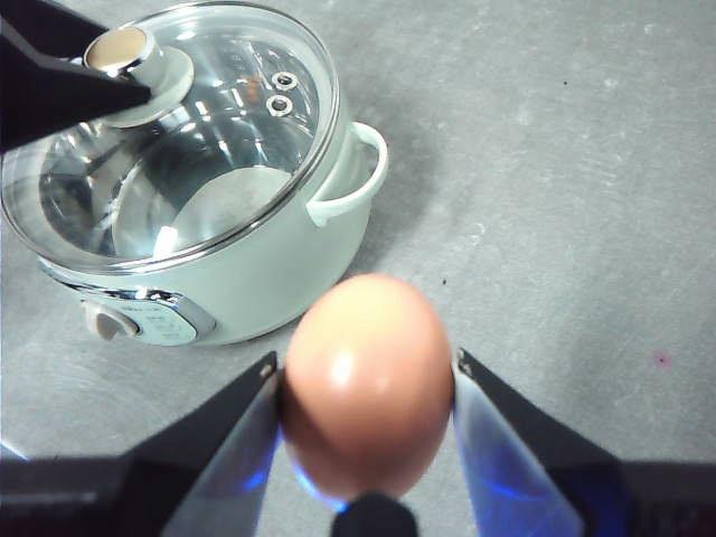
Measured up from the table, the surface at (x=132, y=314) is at 9.7 cm.
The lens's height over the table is 36.1 cm.
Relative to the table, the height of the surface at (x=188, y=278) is 11.8 cm.
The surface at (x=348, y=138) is 11.6 cm above the table.
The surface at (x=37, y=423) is 0.0 cm above the table.
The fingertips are 23.3 cm off the table.
